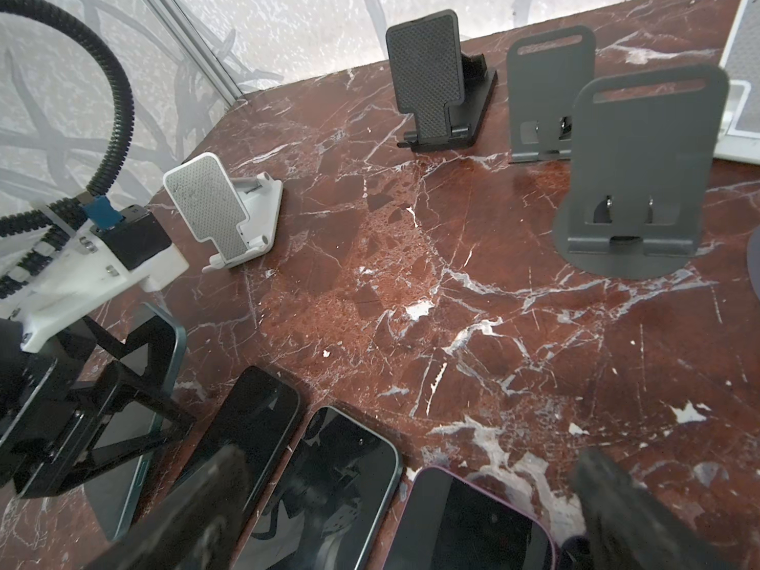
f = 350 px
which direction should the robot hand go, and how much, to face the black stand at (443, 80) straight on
Right by 3.8 cm / up by 8.6 cm.
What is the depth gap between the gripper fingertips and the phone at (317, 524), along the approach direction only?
5.0 cm.
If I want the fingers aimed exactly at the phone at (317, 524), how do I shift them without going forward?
Left by 4.7 cm / down by 11.9 cm.
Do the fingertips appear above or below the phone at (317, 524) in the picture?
Above.
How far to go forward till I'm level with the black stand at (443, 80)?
27.8 cm.
